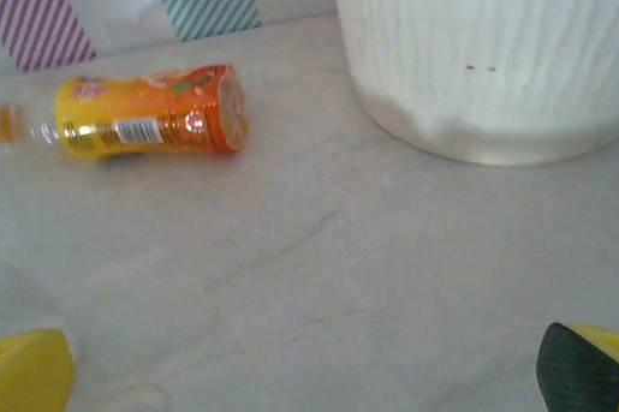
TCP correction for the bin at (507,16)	95 millimeters to the right; 42 millimeters up
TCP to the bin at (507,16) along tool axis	160 millimeters
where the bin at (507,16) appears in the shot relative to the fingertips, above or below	above
